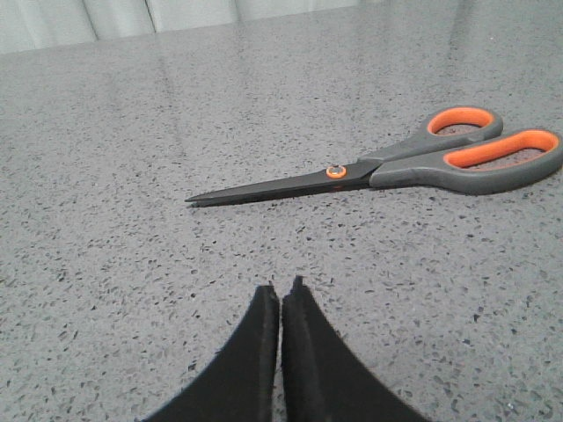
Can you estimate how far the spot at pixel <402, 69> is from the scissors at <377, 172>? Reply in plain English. The spot at pixel <402, 69> lies at a distance from the scissors at <377, 172> of about 16.9 centimetres.
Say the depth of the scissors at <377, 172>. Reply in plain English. The distance from the camera to the scissors at <377, 172> is 22.7 centimetres.
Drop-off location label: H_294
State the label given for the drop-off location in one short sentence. The drop-off location label is H_294.
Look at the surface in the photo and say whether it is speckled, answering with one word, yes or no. Yes
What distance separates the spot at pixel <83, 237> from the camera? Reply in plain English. The estimated depth of the spot at pixel <83, 237> from the camera is 22.0 centimetres.
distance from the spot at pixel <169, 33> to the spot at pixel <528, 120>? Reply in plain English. A straight line from the spot at pixel <169, 33> to the spot at pixel <528, 120> would be 41.7 centimetres long.
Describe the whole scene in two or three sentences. A pair of scissors with grey and orange handles lies closed on a speckled grey surface, with its dark blades pointing left. Two dark gripper fingertips reach in from the bottom edge of the photo. The rest of the surface in view is clear.
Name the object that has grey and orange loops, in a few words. A pair of scissors.
